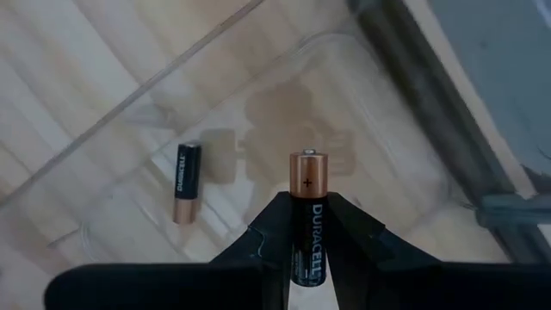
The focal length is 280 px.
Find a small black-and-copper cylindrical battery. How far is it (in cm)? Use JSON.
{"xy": [308, 160], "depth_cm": 9.5}
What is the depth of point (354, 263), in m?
0.068
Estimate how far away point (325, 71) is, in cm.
17.2
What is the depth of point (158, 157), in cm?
17.9
